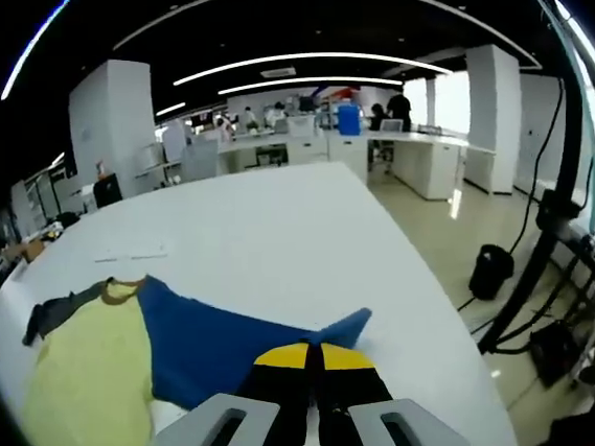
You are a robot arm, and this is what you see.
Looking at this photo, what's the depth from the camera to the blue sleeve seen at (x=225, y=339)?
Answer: approx. 0.21 m
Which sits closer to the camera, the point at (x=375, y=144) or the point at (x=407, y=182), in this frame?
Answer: the point at (x=407, y=182)
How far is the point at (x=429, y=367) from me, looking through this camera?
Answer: approx. 0.15 m
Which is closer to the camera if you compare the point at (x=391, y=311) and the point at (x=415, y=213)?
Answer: the point at (x=391, y=311)
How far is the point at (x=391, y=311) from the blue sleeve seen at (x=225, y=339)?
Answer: approx. 0.19 m
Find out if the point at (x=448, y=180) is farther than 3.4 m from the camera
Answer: no
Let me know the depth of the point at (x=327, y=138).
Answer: approx. 2.07 m
